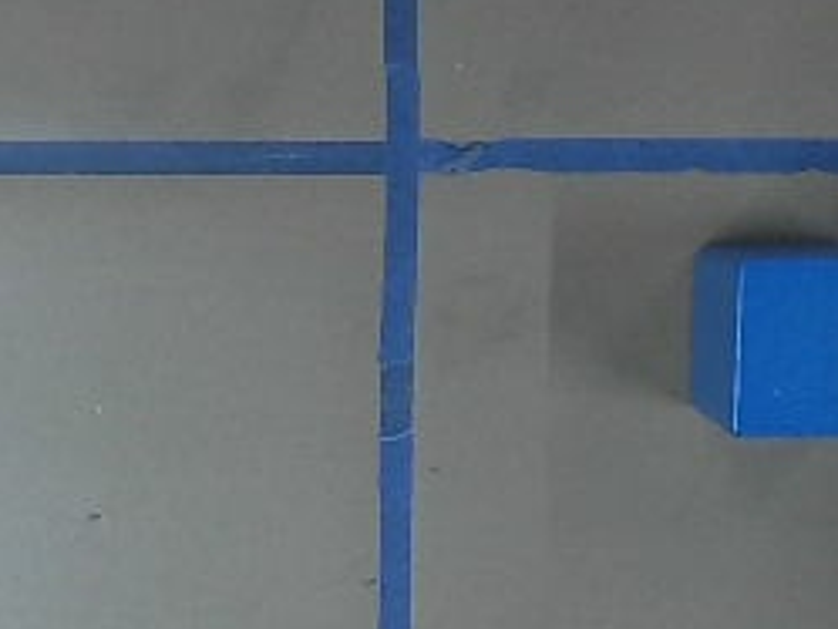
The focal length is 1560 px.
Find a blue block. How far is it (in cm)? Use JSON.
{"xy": [799, 324], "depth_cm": 42.2}
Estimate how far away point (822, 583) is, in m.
0.490
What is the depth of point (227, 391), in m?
0.476
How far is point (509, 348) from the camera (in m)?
0.473
